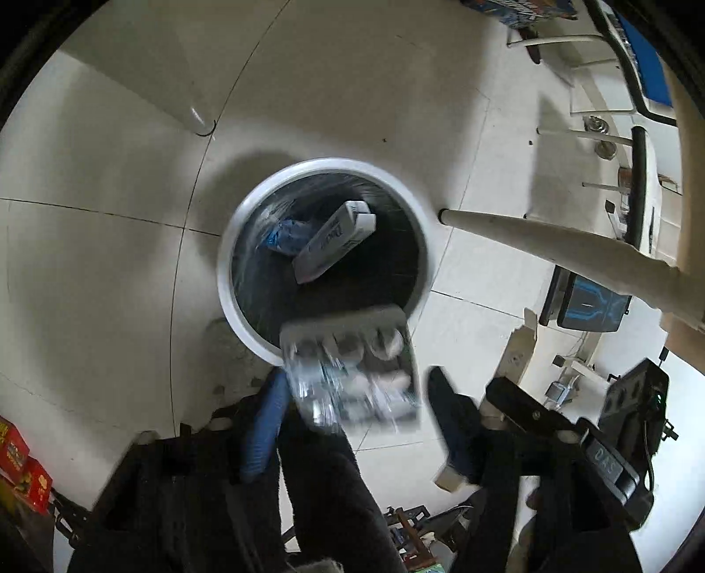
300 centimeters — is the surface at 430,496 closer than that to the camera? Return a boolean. true
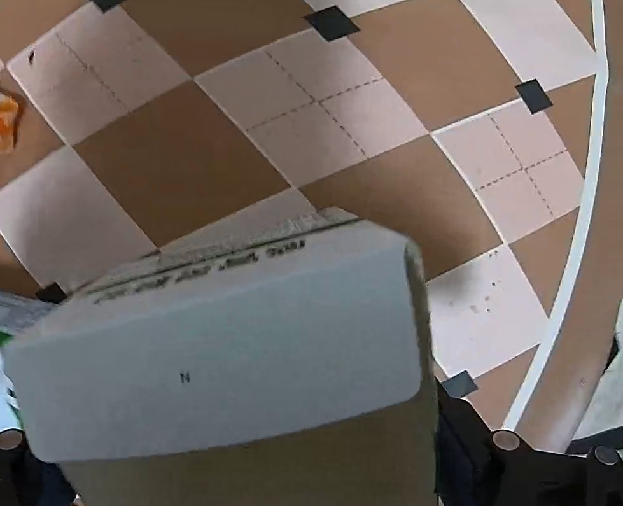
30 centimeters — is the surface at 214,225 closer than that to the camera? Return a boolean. true
